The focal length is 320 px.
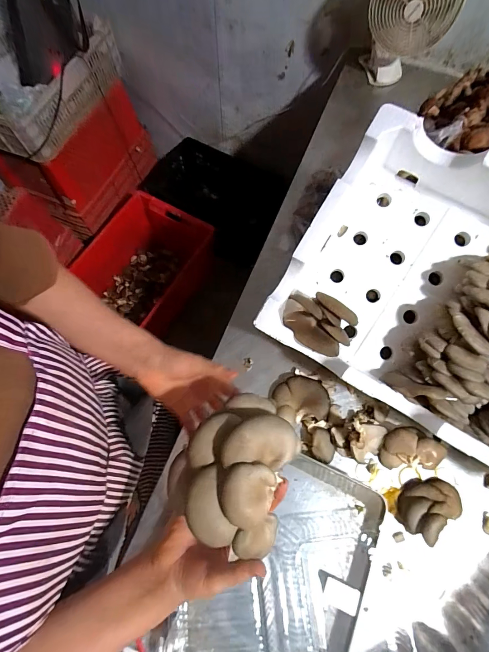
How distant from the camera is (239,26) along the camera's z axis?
3.492 feet

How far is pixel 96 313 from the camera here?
42.1cm

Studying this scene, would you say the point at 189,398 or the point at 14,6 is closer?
the point at 189,398

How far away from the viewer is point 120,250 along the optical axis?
4.832 ft

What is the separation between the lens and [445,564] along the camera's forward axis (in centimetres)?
55.8

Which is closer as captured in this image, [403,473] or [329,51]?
[403,473]

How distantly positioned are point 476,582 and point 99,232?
1592 millimetres

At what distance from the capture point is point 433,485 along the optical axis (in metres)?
0.586

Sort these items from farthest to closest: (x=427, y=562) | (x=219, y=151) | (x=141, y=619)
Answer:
(x=219, y=151) > (x=427, y=562) > (x=141, y=619)

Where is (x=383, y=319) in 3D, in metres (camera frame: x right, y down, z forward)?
(0.279, -0.012, 0.645)

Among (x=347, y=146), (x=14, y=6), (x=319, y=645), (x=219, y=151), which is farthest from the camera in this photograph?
(x=219, y=151)

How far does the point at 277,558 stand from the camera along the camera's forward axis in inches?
19.20

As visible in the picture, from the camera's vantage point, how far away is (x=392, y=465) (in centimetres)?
61.1

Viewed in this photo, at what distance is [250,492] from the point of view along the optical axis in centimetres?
30.4

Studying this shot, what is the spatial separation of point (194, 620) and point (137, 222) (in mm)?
1349

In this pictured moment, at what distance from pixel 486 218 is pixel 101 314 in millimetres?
691

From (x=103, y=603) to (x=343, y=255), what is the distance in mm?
656

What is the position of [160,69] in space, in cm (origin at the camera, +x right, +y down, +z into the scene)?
(-33.7, -103.4, 129.4)

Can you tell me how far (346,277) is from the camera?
0.665m

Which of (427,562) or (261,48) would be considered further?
(261,48)

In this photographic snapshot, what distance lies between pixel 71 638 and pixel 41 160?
1.297 m

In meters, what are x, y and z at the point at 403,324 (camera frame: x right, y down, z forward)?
(0.319, -0.003, 0.642)

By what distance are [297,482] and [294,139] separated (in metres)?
1.300
